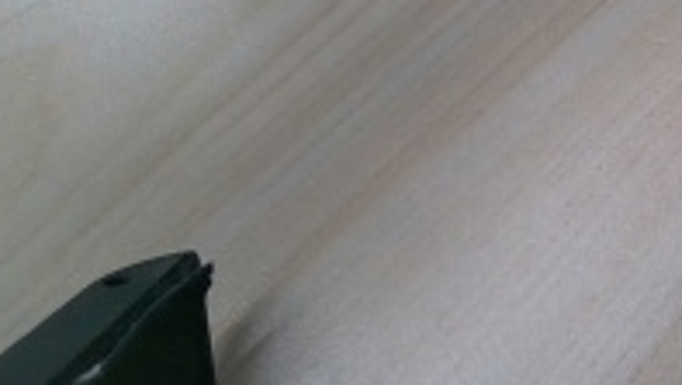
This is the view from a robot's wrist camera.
What's the range from the camera to point x=555, y=67?
a: 20 cm b: 12 cm
b
I'd like the distance from the camera to point x=212, y=341.
a: 22 cm b: 5 cm c: 11 cm
c
Tell me how far into the scene point x=476, y=112 sits, measured from the camera.
a: 12 cm b: 19 cm
a
